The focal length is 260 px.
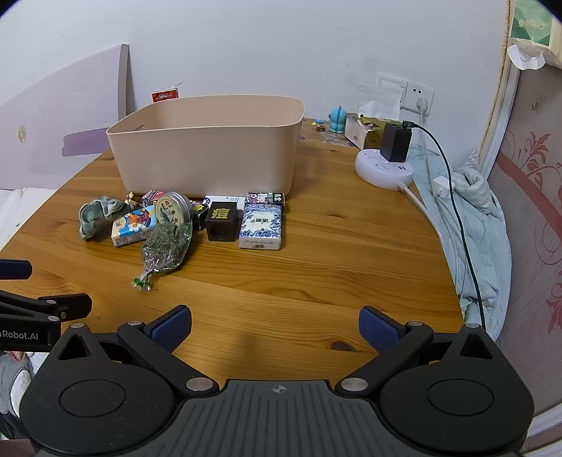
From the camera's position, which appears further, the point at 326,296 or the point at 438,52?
the point at 438,52

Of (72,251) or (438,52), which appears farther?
(438,52)

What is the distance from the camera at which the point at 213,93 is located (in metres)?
0.683

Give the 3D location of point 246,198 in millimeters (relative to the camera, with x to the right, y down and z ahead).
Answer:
(-46, -64, 342)

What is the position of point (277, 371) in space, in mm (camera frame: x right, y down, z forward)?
(-3, 105, 203)

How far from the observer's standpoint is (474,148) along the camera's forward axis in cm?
63.7

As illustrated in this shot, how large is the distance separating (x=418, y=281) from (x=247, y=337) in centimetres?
20.4

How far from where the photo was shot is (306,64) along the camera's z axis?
0.592 m

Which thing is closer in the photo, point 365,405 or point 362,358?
point 365,405

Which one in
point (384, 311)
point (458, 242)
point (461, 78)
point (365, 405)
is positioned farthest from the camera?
point (461, 78)

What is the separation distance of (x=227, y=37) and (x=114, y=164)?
0.472 metres

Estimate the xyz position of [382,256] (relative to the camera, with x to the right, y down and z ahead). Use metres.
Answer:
(0.126, 0.013, 0.307)

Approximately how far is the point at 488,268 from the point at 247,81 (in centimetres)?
80.9

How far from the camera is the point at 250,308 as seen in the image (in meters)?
0.248

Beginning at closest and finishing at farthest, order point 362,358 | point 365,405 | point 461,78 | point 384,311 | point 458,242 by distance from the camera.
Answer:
point 365,405
point 362,358
point 384,311
point 458,242
point 461,78

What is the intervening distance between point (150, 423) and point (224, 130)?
30.0cm

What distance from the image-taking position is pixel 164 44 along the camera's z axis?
57.2 cm

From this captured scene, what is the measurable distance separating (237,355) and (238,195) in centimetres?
22.0

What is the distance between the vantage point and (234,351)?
0.215 metres

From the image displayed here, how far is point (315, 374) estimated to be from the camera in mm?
201

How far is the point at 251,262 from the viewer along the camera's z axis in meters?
0.291

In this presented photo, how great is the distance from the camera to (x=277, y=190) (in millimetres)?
354

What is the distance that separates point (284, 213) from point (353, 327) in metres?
0.185
